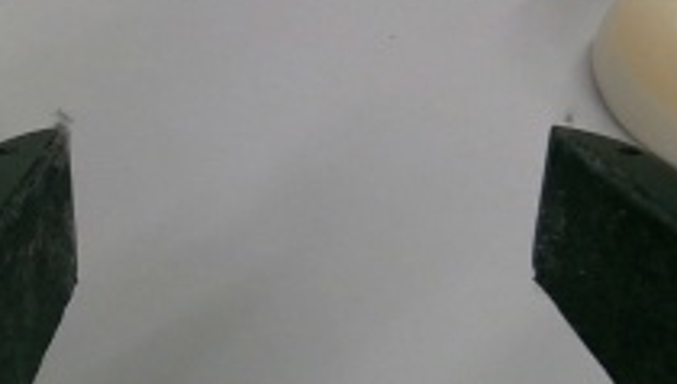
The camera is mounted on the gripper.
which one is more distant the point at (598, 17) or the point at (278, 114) the point at (598, 17)
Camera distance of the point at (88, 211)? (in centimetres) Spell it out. sixteen centimetres
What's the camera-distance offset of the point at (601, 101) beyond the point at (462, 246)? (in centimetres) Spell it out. three centimetres
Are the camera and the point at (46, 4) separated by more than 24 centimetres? no
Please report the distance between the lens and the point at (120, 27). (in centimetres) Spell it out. nineteen centimetres
